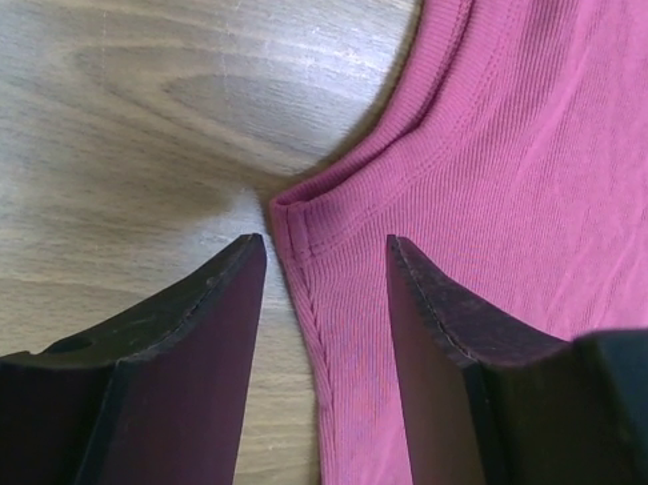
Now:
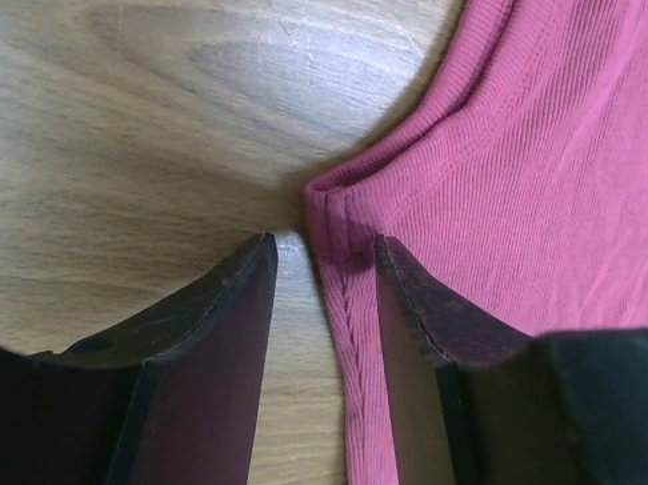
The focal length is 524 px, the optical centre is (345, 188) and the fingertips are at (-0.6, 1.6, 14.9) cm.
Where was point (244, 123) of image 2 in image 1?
[216, 145]
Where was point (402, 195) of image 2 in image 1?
[360, 208]
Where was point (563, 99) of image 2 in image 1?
[515, 118]
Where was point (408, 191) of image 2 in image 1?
[366, 204]
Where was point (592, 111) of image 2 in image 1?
[546, 128]
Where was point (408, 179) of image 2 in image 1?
[365, 193]
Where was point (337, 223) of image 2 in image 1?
[299, 234]
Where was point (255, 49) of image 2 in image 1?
[223, 81]
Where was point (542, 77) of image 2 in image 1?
[494, 99]
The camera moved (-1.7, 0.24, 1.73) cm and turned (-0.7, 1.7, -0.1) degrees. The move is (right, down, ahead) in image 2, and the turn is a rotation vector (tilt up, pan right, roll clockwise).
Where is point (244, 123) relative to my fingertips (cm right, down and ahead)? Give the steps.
In image 1: (216, 145)
Lens distortion: small
With the camera's turn undone = (216, 145) rotated by (0.7, -1.7, 0.1) degrees = (199, 138)
Parallax in x = 199 - 244 = -45 px
Pixels from centre = 199 - 345 = -146 px
Depth = (focal length * move right - pixels from centre * move ahead) / parallax = (524 * (-1.7) - (-146) * 1.73) / (-45) = (-890.8 - (-252.58)) / (-45) = -638.22 / (-45) = 14.2 cm
Right of the camera = (x - centre x) * depth / focal length = (244 - 345) * 14.2 / 524 = -2.7 cm
Down from the camera = (y - centre y) * depth / focal length = (123 - 188) * 14.2 / 524 = -1.8 cm
From the fingertips = (right, down, depth) - fingertips = (-2.7, -1.8, 14.2) - (-0.6, 1.6, 14.9) = (-2.1, -3.4, -0.7) cm
Is that point where the fingertips would close? no
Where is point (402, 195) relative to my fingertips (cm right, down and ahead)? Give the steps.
In image 1: (360, 208)
Lens distortion: small
With the camera's turn undone = (360, 208) rotated by (0.7, -1.7, 0.1) degrees = (344, 202)
Parallax in x = 344 - 402 = -58 px
Pixels from centre = 344 - 345 = -1 px
Depth = (focal length * move right - pixels from centre * move ahead) / parallax = (524 * (-1.7) - (-1) * 1.73) / (-58) = (-890.8 - (-1.73)) / (-58) = -889.07 / (-58) = 15.3 cm
Right of the camera = (x - centre x) * depth / focal length = (402 - 345) * 15.3 / 524 = 1.7 cm
Down from the camera = (y - centre y) * depth / focal length = (195 - 188) * 15.3 / 524 = 0.2 cm
From the fingertips = (right, down, depth) - fingertips = (1.7, 0.2, 15.3) - (-0.6, 1.6, 14.9) = (2.3, -1.4, 0.4) cm
Is that point where the fingertips would close? maybe
